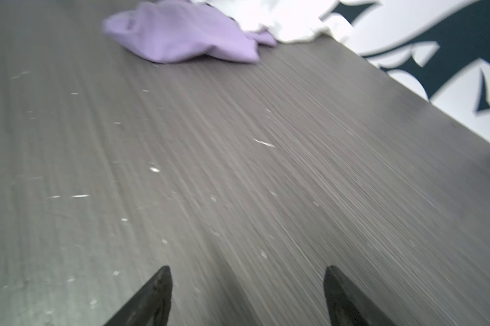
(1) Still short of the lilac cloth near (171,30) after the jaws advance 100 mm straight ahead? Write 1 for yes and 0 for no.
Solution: 1
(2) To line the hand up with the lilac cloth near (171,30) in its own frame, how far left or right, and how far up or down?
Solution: Move the gripper 107 mm to the left and 123 mm up.
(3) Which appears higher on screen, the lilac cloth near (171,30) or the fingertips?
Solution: The lilac cloth near (171,30) is higher in the photo.
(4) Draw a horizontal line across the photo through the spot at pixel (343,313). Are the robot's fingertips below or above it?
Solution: In the photo, the robot's fingertips are above the spot at pixel (343,313).
